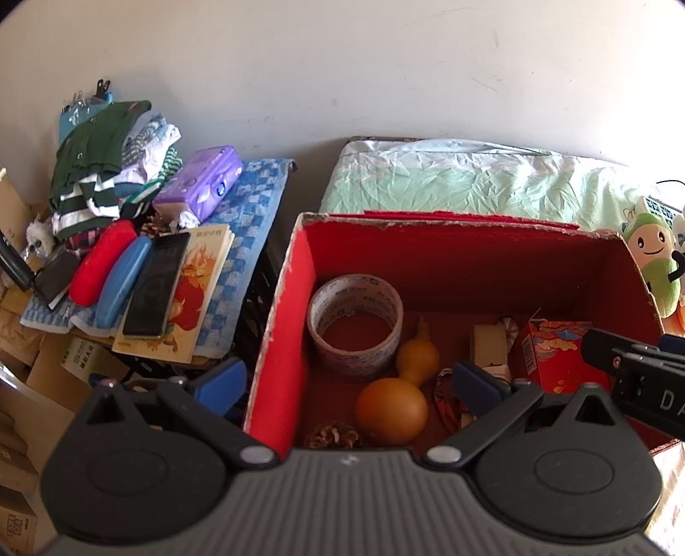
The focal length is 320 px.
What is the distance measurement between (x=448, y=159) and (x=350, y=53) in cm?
26.3

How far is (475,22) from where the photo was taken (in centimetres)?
37.3

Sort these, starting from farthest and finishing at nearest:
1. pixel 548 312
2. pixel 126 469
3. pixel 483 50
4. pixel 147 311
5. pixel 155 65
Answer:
pixel 155 65
pixel 483 50
pixel 147 311
pixel 548 312
pixel 126 469

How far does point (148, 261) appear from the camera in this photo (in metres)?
0.401

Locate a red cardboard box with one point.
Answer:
[471,261]

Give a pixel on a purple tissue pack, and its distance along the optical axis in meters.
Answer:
(201,181), 0.451 meters

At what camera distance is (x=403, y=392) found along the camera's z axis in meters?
0.227

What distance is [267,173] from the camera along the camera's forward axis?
53.7 cm

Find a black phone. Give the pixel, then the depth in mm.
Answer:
(156, 284), 375 mm

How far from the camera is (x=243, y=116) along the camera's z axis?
58.3 cm

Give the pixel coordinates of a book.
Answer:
(201, 282)

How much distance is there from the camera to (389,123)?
1.855 feet

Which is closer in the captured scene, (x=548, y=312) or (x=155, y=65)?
(x=548, y=312)

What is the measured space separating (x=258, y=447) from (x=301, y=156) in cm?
67.4

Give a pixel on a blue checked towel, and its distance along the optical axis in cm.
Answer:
(252, 214), 46.7 cm

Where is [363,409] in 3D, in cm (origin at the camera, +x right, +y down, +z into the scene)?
(0.8, 9.4, 22.8)

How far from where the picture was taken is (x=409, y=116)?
0.548 m

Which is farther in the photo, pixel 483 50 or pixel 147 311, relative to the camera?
pixel 483 50

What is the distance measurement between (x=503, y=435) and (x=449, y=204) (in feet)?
1.373

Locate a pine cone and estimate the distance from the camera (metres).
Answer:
(333, 433), 0.225 metres

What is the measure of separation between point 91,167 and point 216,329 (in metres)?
0.374

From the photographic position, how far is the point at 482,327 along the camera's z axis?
0.272 meters

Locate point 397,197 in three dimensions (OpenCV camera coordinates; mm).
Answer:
(64, -127, 454)
